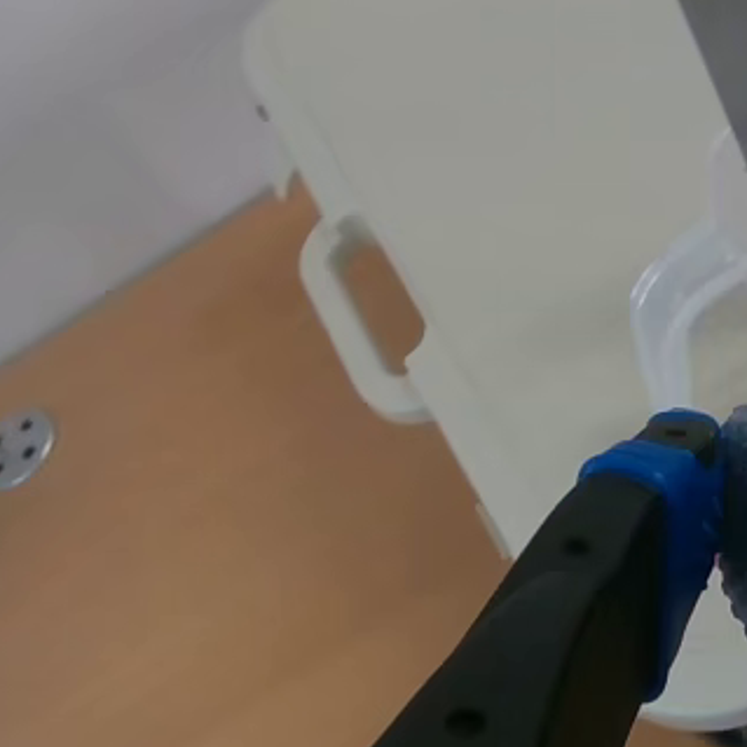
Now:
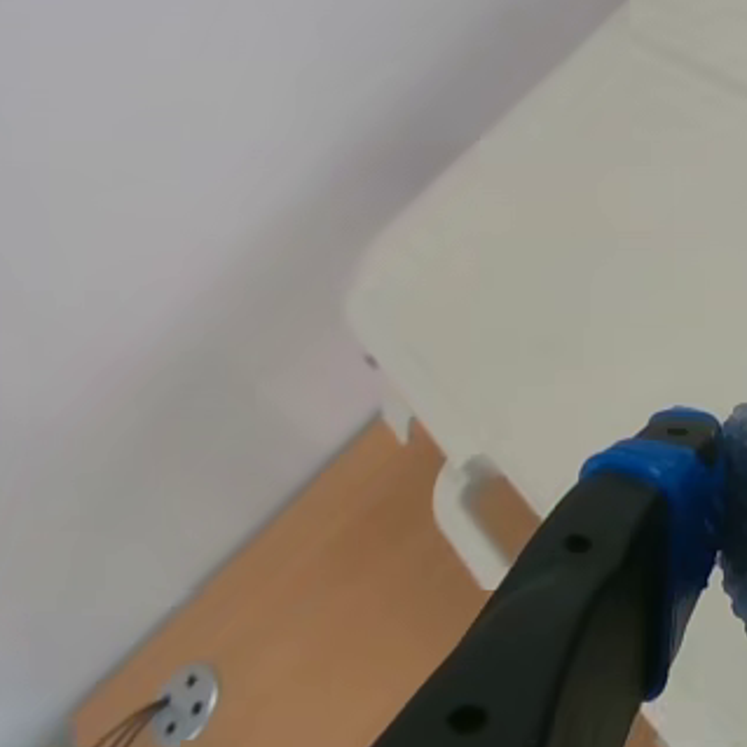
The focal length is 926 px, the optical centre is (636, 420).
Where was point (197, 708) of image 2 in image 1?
[29, 452]
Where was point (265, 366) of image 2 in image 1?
[151, 112]
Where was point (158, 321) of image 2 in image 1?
[34, 32]
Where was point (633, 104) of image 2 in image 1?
out of view
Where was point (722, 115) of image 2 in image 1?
out of view
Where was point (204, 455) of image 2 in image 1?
[71, 194]
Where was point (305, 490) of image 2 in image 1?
[177, 256]
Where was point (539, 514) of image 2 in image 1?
[404, 278]
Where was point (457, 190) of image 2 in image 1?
out of view
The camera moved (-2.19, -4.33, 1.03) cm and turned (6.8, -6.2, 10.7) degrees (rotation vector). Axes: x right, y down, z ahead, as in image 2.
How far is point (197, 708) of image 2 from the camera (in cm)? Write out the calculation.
Match in image 1: (29, 452)
Lens distortion: too large to triangulate
Depth ≈ 78.0 cm
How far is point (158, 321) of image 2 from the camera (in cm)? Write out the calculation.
Match in image 1: (34, 32)
Lens distortion: too large to triangulate
Depth ≈ 71.2 cm
